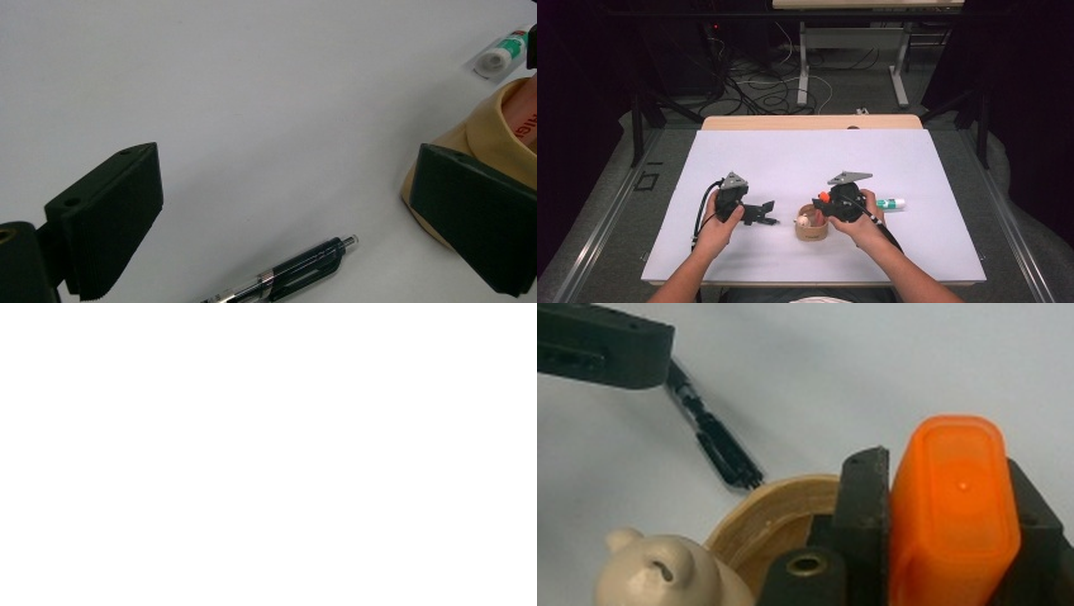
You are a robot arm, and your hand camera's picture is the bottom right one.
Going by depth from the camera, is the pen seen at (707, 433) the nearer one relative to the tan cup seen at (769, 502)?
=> No
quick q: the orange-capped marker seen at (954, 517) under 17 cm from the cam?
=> Yes
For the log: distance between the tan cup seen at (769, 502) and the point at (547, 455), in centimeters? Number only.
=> 21.4
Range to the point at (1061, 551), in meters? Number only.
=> 0.070
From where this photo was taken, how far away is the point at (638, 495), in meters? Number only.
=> 0.258
